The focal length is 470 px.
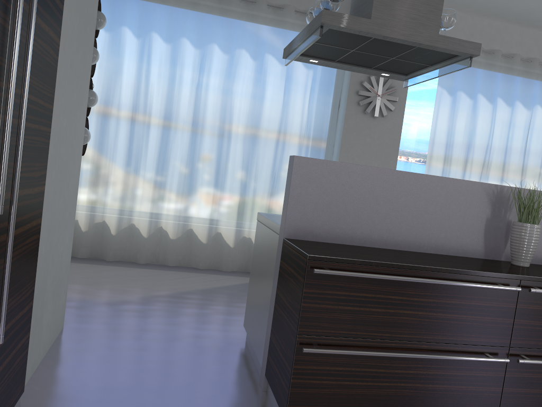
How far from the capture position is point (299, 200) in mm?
2528

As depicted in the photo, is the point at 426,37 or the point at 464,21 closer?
the point at 426,37

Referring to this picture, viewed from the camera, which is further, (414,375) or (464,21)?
(464,21)

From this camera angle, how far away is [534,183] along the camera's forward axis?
20.4ft

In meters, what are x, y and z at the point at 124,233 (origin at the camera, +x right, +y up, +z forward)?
(-1.63, -0.33, 5.21)

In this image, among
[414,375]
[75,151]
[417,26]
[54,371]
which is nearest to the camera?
[414,375]

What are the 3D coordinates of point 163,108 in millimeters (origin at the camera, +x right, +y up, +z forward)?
(-1180, 1035, 5141)

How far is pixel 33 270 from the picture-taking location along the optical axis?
6.44 ft

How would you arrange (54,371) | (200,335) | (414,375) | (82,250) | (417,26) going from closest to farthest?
1. (414,375)
2. (54,371)
3. (417,26)
4. (200,335)
5. (82,250)

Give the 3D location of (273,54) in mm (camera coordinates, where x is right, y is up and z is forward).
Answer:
(33, 1710, 5387)

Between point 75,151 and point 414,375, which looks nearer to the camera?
point 414,375

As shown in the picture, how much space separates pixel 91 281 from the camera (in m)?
4.32

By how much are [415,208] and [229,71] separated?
3.28 m

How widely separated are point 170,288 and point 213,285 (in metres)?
0.49

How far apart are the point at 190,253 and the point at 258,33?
2.61m

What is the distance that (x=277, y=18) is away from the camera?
5.37m

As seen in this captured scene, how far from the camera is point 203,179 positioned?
17.5 feet

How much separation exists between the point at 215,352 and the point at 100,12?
303 centimetres

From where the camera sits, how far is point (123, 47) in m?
5.07

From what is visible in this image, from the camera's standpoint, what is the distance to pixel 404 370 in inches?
87.2

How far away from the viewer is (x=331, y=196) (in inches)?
101

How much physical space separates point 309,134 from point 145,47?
2.06 meters

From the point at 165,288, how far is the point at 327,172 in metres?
2.46
